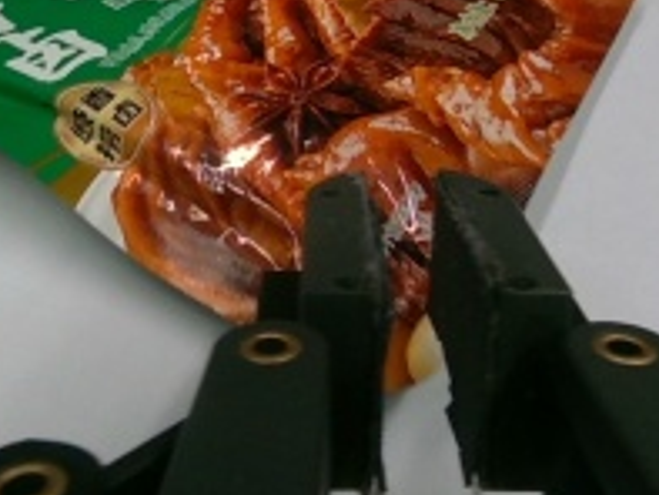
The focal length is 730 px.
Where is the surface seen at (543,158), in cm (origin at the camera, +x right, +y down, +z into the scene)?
(5.0, -2.1, 16.8)

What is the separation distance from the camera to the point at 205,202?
15.4 centimetres

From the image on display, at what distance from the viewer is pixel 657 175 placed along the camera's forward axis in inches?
6.90

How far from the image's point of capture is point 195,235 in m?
0.151

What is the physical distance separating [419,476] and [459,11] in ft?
0.407

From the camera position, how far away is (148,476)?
0.067 m

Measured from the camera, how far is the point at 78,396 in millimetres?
140

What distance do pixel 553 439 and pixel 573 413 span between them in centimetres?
1.0

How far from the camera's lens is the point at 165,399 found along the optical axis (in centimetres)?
14.1

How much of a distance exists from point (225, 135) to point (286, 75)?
0.96 inches

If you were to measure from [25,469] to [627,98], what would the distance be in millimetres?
176

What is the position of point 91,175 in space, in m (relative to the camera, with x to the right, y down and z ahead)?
(-0.052, -0.016, 0.157)

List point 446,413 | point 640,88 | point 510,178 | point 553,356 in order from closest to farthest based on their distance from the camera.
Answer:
point 553,356 → point 446,413 → point 510,178 → point 640,88

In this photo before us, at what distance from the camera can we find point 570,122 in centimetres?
17.7

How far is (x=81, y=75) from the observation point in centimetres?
17.2

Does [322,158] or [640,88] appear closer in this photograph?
[322,158]

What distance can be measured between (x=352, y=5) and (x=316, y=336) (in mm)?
138

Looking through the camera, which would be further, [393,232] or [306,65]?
[306,65]

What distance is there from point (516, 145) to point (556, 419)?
0.338ft

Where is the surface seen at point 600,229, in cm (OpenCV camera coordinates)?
(6.2, -0.4, 16.6)

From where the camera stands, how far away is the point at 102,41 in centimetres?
18.0

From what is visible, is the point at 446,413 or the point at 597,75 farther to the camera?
the point at 597,75

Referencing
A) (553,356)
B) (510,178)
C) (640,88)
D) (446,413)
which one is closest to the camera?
(553,356)
